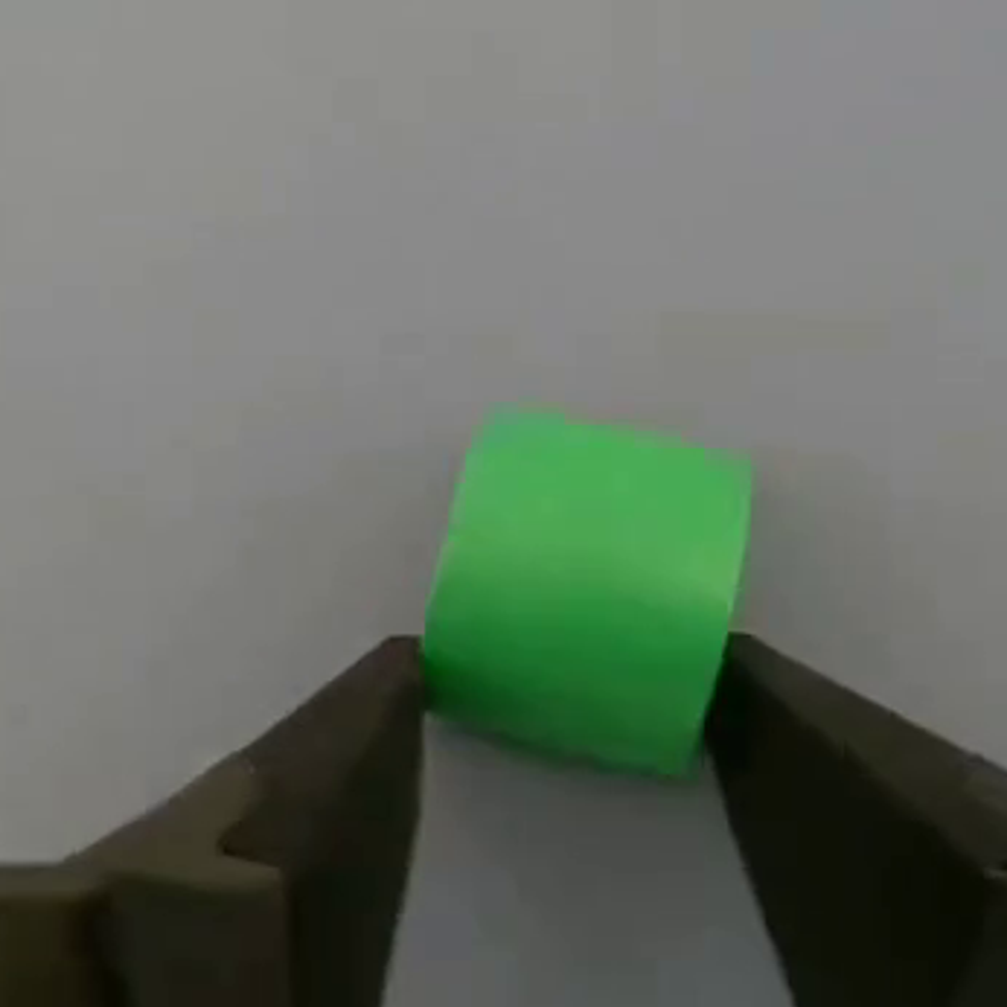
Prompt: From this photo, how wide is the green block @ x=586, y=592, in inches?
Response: 1.2 in wide.

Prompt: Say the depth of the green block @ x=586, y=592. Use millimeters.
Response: It's roughly 92 mm from the lens.

